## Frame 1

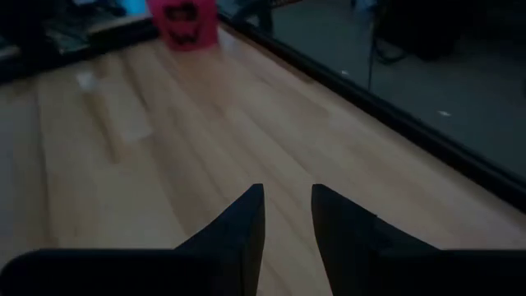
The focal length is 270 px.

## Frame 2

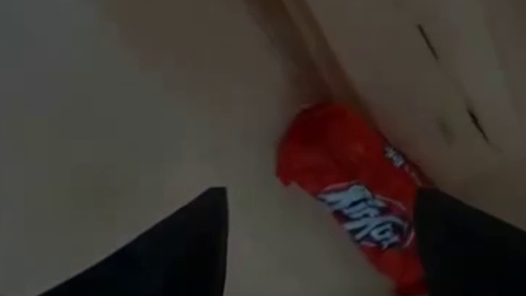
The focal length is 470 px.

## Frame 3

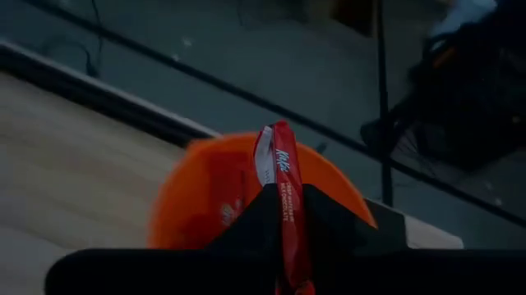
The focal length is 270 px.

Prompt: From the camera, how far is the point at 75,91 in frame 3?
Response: 28cm

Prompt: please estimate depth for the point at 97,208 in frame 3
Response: 24cm

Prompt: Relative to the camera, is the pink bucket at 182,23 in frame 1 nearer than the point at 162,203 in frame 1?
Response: No

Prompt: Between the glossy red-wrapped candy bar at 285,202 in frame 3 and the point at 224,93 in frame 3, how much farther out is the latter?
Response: 143cm

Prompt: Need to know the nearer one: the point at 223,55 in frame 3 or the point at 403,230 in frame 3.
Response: The point at 403,230 in frame 3

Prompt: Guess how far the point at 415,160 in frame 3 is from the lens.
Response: 175cm

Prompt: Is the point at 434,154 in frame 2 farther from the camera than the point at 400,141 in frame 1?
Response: No

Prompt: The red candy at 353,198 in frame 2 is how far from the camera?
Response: 14cm

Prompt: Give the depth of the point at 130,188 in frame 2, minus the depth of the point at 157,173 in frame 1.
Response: -16cm

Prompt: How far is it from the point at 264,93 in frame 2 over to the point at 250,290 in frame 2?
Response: 8cm

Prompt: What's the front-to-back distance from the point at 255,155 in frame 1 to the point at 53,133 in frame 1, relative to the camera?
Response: 5cm

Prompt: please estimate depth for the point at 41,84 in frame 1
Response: 48cm

